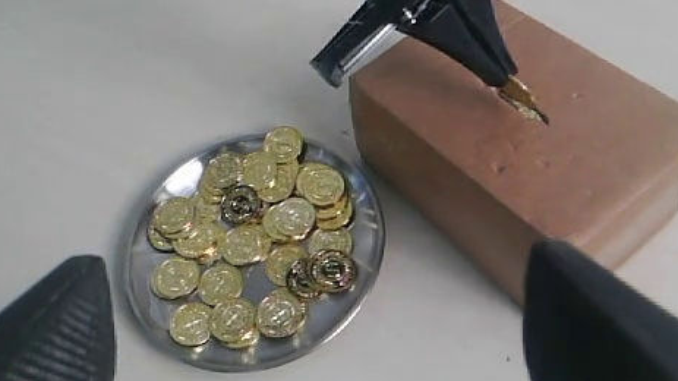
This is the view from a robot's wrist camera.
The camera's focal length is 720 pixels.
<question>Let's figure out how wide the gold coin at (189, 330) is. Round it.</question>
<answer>3 cm.</answer>
